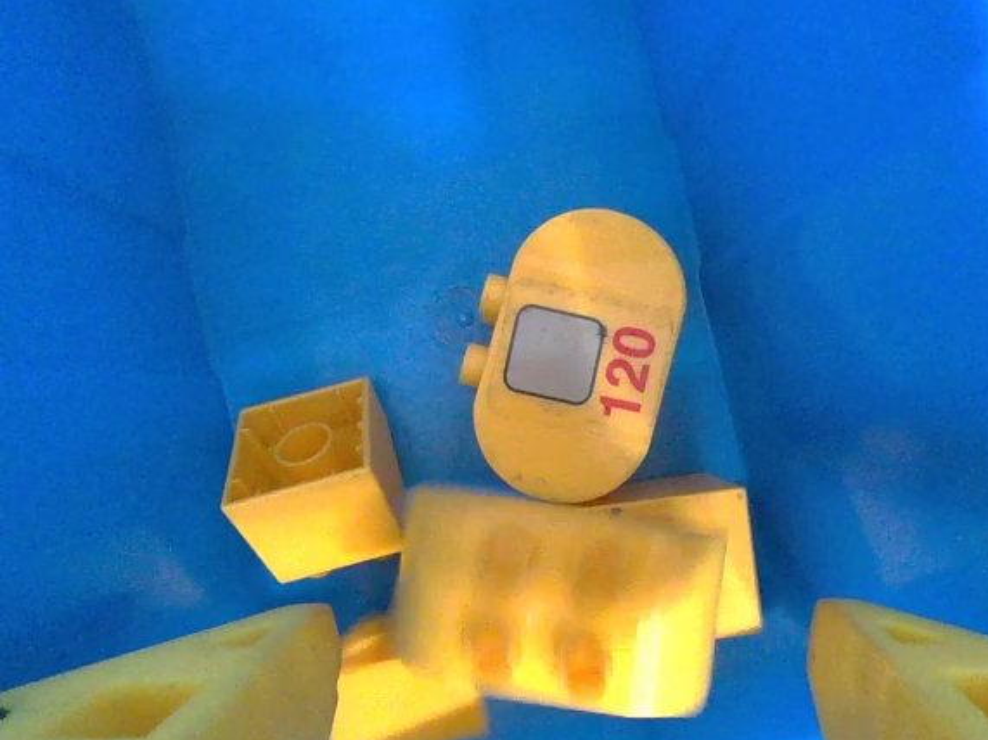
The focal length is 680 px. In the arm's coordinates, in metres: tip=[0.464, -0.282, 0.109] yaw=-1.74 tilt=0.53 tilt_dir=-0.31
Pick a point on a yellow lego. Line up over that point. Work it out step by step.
Yellow lego: at (314, 490)
Where the gripper would land: (556, 587)
Error right in the image ≈ -0.050 m
Error up in the image ≈ 0.017 m
Image right, in the arm's axes = (cos(yaw), sin(yaw)) = (cos(-1.74), sin(-1.74)) = (-0.168, -0.986)
Image up, in the arm's axes = (-sin(yaw), cos(yaw)) = (0.986, -0.168)
Move = error right * image right + error up * image up = -0.050 * (-0.168, -0.986) + 0.017 * (0.986, -0.168) = (0.025, 0.046) m
Target = tip + move = (0.464, -0.282) + (0.025, 0.046) = (0.489, -0.236) m
Length of the move = sqrt(0.025^2 + 0.046^2) = 0.052 m
Lined up to begin with (within 0.02 m)? 0.052 >= 0.02, so no
